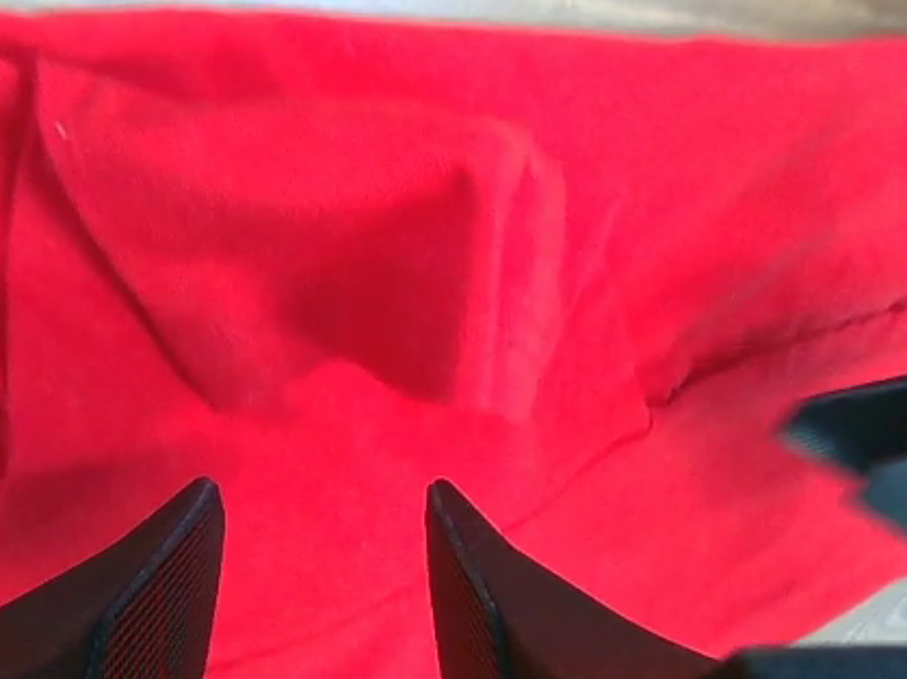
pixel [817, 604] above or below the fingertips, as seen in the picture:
below
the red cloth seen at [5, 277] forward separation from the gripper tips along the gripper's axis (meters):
0.031
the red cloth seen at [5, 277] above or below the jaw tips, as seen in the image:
above
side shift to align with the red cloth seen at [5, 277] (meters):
left: 0.056
